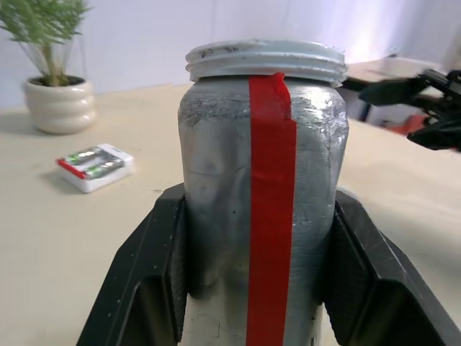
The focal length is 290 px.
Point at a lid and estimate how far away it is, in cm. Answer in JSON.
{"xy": [311, 60], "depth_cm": 6.4}
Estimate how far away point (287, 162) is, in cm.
6.1
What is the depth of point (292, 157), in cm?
6.1
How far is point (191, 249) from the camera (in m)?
0.075
